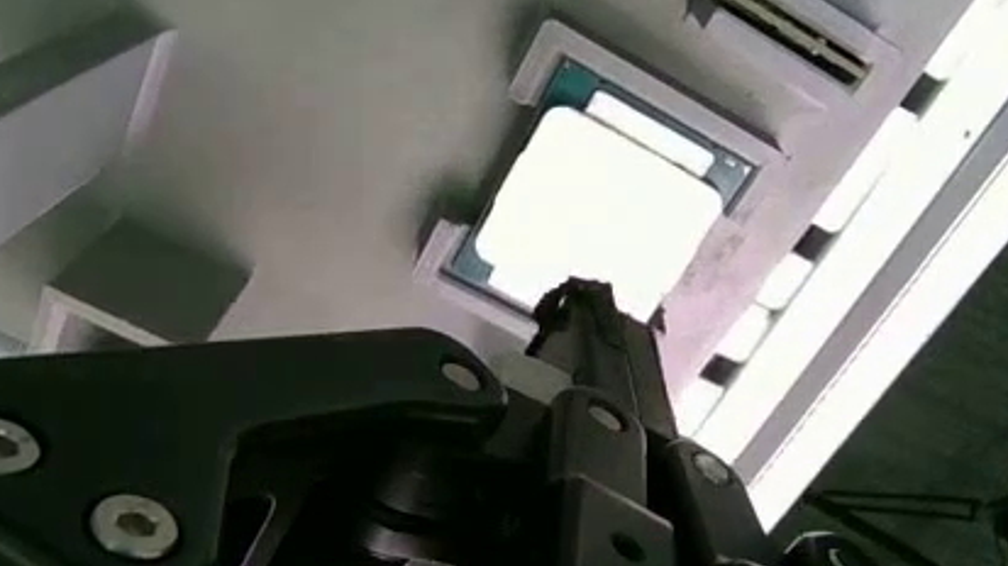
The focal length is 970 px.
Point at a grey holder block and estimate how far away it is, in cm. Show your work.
Pixel: (135, 291)
Endpoints: (47, 286), (245, 286)
Apparent size = 245 - 47 = 198 px
Physical size ~ 4.5 cm
Distance from the camera = focal length * physical size / apparent size = 970 * 4.5 / 198 = 22.0 cm
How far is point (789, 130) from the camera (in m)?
0.209
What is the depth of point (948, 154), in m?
0.218
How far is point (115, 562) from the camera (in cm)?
7.2
